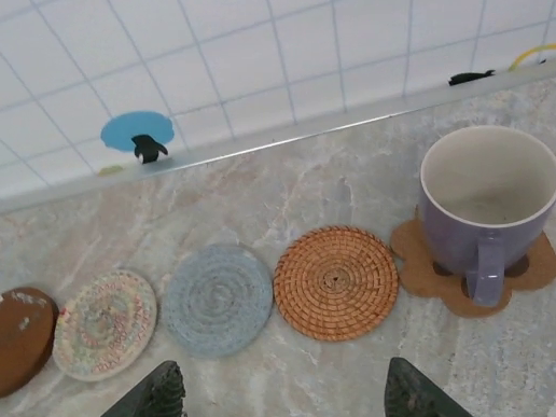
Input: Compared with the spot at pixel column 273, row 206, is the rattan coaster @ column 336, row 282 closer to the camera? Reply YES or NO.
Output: YES
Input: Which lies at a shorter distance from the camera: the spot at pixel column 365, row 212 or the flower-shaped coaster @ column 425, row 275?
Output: flower-shaped coaster @ column 425, row 275
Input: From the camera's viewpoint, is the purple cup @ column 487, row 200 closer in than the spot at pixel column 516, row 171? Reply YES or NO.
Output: NO
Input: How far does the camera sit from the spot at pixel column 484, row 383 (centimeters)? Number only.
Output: 29.0
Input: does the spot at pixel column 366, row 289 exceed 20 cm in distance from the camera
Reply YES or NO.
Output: YES
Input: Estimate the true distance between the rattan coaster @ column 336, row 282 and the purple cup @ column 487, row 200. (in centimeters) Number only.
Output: 14.4
